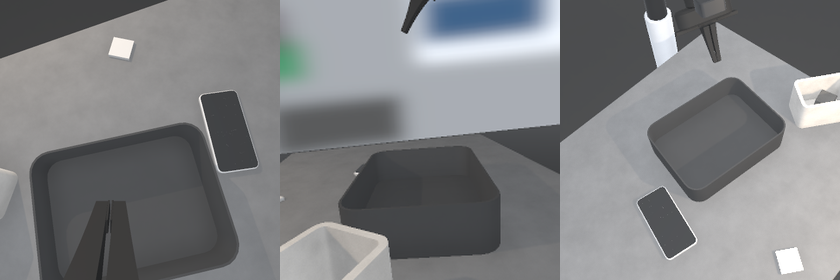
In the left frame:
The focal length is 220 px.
The spot at (84, 42) appears at a camera distance of 18.7 in.
The spot at (7, 259) appears at a camera distance of 13.9 in.
The phone at (227, 131) appears at a camera distance of 16.8 in.
The bin at (154, 195) appears at a camera distance of 15.5 in.
The tile at (121, 48) appears at a camera distance of 18.4 in.
The spot at (66, 169) appears at a camera distance of 15.6 in.
